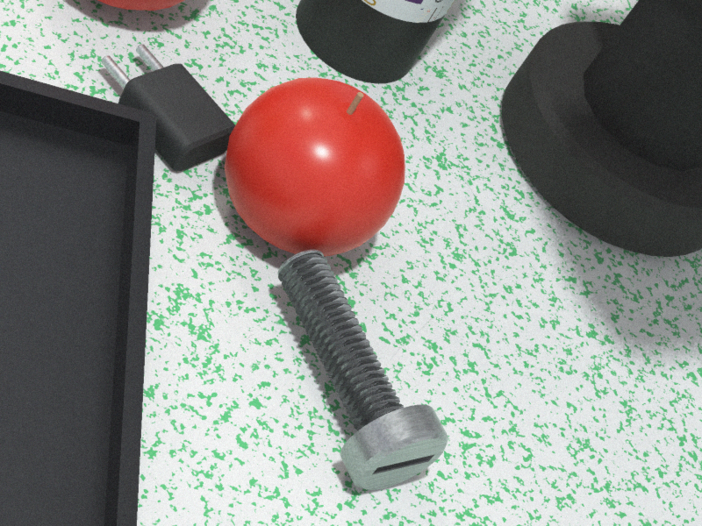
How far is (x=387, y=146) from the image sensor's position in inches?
24.56

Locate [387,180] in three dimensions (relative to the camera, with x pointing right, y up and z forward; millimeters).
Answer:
(14, 32, 622)

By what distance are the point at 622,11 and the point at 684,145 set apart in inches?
6.42

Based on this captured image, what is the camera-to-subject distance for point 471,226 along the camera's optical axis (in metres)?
0.711

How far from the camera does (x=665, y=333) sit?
2.368ft

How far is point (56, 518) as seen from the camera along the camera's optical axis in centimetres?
53.2

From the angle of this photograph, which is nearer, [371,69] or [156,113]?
[156,113]

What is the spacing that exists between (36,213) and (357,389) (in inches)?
5.36

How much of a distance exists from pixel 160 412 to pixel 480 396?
0.455 ft

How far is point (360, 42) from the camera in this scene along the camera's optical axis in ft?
2.373

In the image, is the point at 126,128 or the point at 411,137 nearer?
the point at 126,128

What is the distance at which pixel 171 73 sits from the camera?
66.4 centimetres

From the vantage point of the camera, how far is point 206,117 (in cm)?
65.6

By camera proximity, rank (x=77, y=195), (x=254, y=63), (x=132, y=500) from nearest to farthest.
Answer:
1. (x=132, y=500)
2. (x=77, y=195)
3. (x=254, y=63)

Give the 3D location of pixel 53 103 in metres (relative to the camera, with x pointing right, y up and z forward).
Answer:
(-0.114, 0.061, 0.629)

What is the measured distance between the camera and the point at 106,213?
622 millimetres

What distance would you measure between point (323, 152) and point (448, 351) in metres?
0.104

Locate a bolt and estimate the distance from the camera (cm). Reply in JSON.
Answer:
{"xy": [361, 381], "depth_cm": 59.3}
